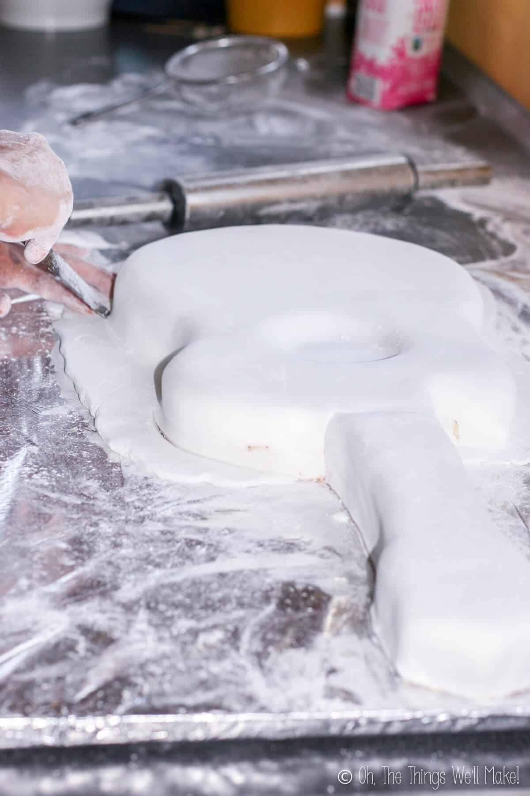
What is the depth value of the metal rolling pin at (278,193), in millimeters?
1129 mm.

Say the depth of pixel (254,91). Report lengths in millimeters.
1463 mm.

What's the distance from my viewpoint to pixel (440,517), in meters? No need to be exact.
0.78 m.

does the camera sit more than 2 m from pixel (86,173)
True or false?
False.

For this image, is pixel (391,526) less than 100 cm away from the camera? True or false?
True.

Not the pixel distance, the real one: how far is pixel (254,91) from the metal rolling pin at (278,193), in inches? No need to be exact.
15 in.

